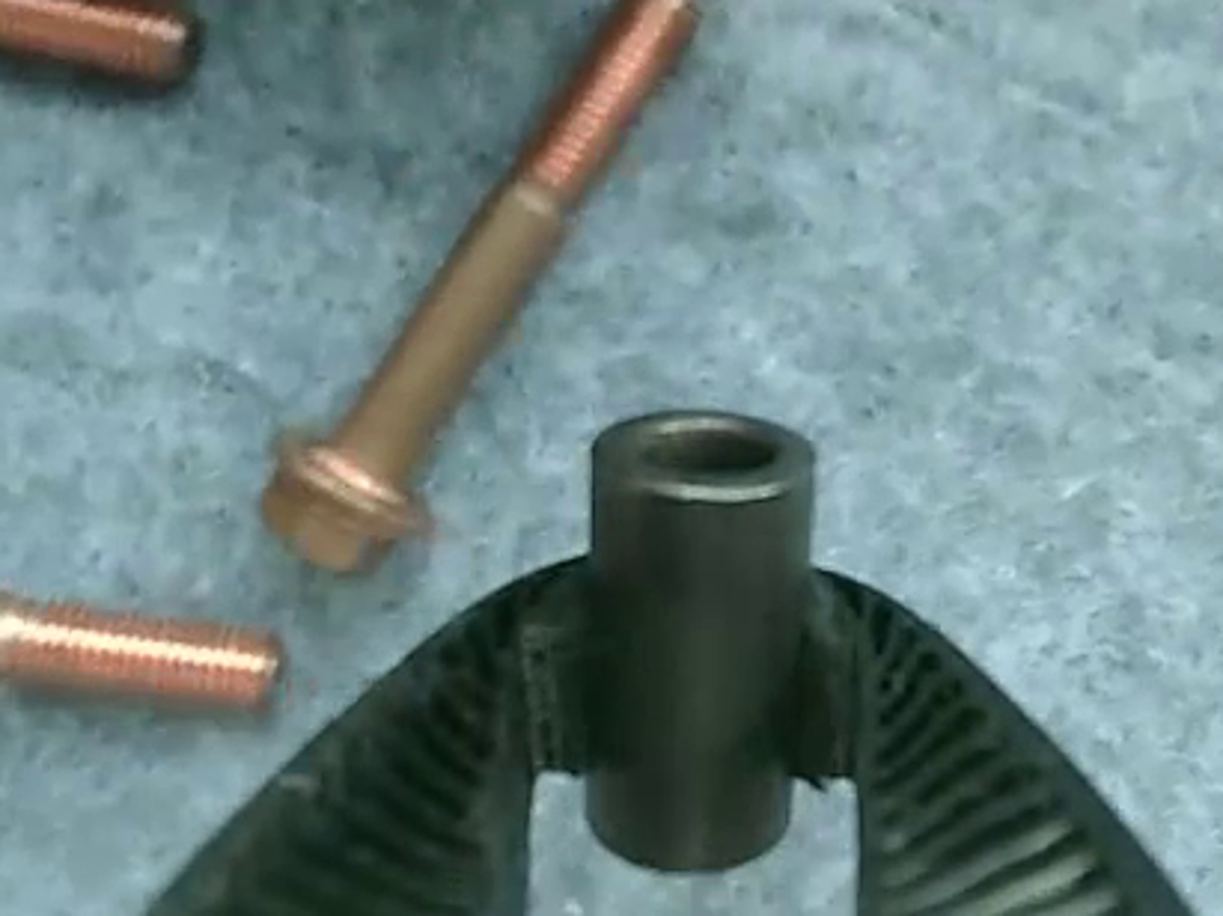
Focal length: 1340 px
Q: From which side should air be blown at the copper bolt near (337, 501) to move it away from the photo's middle, right or left?
A: right
Q: If the camera image were flipped horizontally, on which side of the copper bolt near (337, 501) would the dark grey metal sleeve near (700, 495) appear, left or right?
A: left
